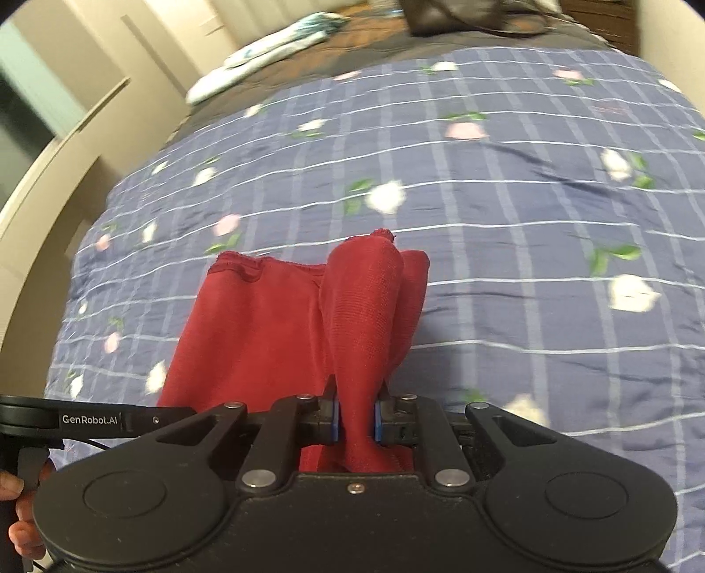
How far does the surface at 425,45 lie from the point of view of this shot? I need it in centimeters. Format: JSON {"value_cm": 63.9}
I want the depth gap: how far behind the surface at 376,477 is the surface at 534,72? I need it in centimeters. Format: JSON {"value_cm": 34.5}
I'm wondering how far the surface at 443,268 is from the surface at 425,45. I need it in centimeters. Format: JSON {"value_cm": 71.2}
How much distance lies between the surface at 534,72 and the surface at 431,115, point to point? I need it in centimeters. Format: JSON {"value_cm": 23.2}
Could you tell me how far apart the surface at 406,37 and the surface at 358,181 really are? I need it in centimeters. Format: JSON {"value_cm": 69.3}
Please report the distance between the lens and the surface at 406,37. I need it in centimeters. Format: JSON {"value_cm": 71.2}
